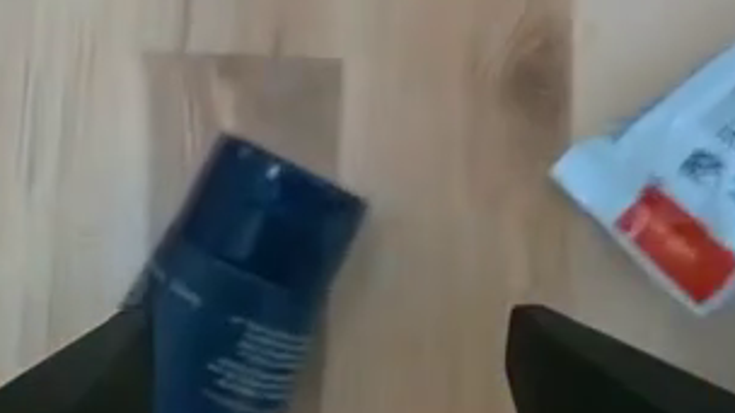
Which one is deeper in the image, the navy tube located at 228,382 or pixel 56,179?
a. pixel 56,179
b. the navy tube located at 228,382
Answer: a
I need to know which is nearer the camera, pixel 291,271 or pixel 168,160.
a. pixel 291,271
b. pixel 168,160
Answer: a
quick q: pixel 151,196 under 30 centimeters from the cam?
a. Yes
b. No
Answer: a
Would pixel 359,380 be more than 30 centimeters from the camera in this shot?
a. No
b. Yes
Answer: a
